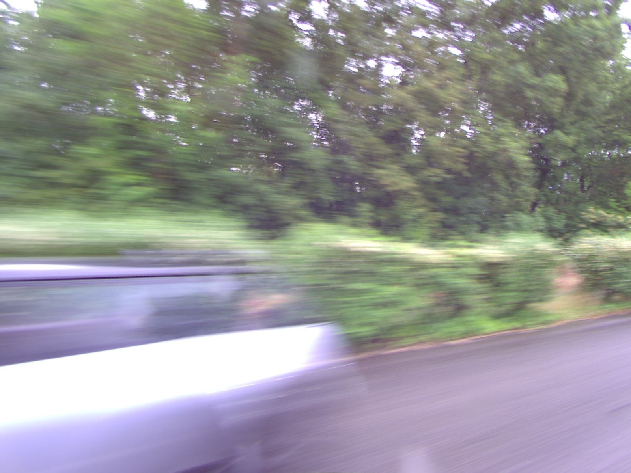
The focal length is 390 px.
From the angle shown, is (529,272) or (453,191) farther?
(453,191)

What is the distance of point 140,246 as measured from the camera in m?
4.19

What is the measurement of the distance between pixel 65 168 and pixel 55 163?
3.34 feet

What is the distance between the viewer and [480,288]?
6734 mm

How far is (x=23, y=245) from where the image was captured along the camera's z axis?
3.70 meters

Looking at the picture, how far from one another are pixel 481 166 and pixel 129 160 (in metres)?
16.1

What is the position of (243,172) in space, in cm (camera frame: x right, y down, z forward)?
(-210, -183, 1162)

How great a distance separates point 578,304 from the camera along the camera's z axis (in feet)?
28.3

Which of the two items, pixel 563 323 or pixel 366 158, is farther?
pixel 366 158

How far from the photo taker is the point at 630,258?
9.24 meters

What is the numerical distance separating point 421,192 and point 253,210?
8.93m

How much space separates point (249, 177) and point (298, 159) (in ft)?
7.74

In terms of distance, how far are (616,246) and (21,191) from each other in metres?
13.8

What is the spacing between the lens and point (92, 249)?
395 cm

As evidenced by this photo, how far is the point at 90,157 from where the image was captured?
9893mm

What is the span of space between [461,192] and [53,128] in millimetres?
17255

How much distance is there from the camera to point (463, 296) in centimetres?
657

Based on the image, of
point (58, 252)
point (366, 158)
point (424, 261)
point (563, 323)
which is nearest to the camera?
point (58, 252)

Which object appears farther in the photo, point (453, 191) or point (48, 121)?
point (453, 191)

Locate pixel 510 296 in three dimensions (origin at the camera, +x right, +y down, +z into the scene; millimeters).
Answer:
(3591, 1052, 6973)

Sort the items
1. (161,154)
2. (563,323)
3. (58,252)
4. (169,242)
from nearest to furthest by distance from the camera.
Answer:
(58,252), (169,242), (563,323), (161,154)

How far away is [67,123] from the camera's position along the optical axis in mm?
10080

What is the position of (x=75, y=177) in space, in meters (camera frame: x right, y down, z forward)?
(-5.79, -1.36, 9.68)
